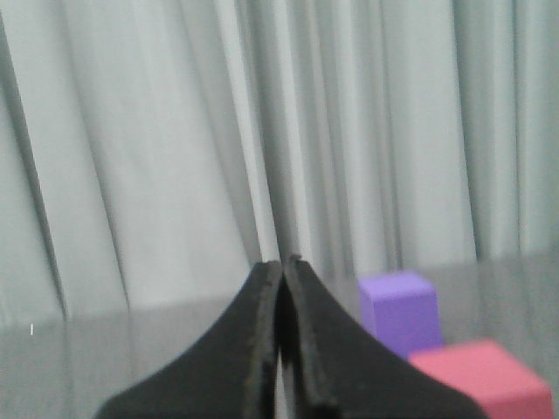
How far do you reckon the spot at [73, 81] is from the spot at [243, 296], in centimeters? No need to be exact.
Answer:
65 centimeters
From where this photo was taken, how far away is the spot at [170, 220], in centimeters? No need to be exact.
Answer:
66 centimeters
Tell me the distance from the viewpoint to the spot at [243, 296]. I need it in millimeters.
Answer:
93 millimeters
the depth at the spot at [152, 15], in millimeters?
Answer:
635 millimeters
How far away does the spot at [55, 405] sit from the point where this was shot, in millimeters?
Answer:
391 millimeters
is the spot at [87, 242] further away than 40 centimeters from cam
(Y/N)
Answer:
Y
